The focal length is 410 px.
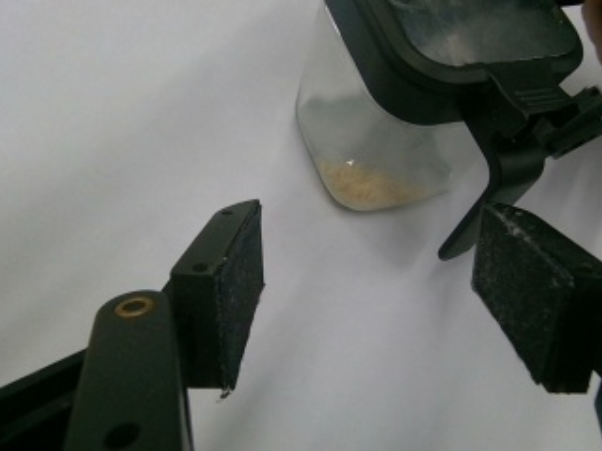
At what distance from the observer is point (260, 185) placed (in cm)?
18.6

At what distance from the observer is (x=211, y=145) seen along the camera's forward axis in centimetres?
19.0

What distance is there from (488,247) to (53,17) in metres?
0.226

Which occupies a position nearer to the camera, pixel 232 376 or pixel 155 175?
pixel 232 376

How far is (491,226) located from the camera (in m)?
0.093

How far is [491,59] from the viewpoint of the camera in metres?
0.124

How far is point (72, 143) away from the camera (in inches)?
7.04

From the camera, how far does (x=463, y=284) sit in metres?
0.181

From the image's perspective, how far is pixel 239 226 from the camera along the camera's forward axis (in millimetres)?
93

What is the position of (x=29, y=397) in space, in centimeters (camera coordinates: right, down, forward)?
(-4.1, 2.6, 6.4)

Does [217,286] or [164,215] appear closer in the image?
[217,286]

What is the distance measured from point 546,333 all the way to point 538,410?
4.75 inches

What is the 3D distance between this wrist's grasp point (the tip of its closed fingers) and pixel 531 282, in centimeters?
4.5

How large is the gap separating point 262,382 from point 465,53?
131mm

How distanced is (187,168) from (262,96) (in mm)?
56

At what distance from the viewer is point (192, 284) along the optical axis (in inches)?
2.91

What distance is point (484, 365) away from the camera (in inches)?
6.56

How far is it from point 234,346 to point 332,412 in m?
0.082

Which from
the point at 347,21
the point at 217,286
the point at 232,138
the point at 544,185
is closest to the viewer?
the point at 217,286

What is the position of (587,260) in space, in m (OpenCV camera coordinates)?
(0.051, 0.006, 0.069)

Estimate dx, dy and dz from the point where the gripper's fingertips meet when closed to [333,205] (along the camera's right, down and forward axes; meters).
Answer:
(-0.002, -0.011, 0.077)

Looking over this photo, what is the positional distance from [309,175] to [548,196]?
5.25 inches

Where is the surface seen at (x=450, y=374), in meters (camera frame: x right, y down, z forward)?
(0.061, 0.061, 0.163)

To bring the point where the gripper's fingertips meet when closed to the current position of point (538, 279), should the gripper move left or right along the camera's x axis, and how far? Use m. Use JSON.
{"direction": "right", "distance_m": 0.027}

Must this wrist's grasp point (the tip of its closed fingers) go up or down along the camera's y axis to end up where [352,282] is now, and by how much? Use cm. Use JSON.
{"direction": "down", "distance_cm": 2.2}

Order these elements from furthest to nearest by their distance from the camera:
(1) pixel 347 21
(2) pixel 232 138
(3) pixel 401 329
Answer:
(2) pixel 232 138, (3) pixel 401 329, (1) pixel 347 21

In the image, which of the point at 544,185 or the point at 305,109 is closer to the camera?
the point at 305,109
